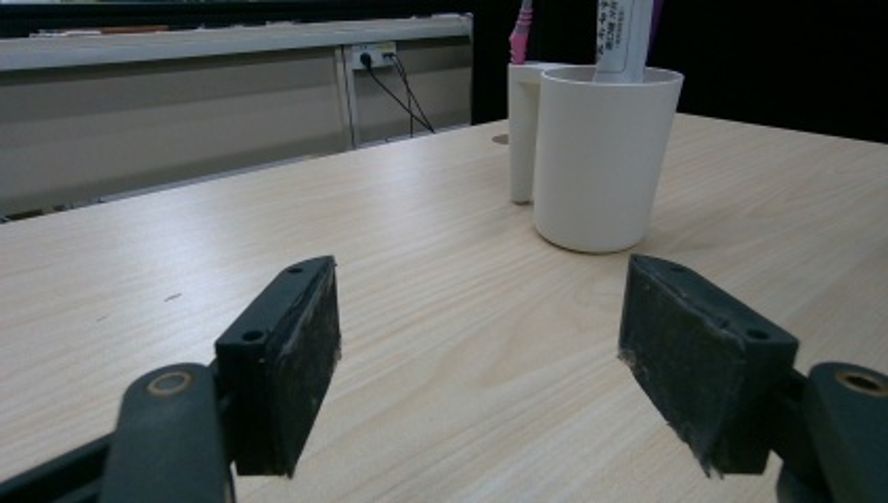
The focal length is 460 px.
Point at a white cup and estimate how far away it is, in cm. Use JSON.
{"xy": [606, 120], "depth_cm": 23.1}
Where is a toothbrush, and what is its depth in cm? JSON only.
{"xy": [522, 26], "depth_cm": 29.1}
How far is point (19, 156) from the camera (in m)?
1.26
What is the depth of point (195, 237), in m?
0.31
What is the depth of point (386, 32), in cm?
162.2
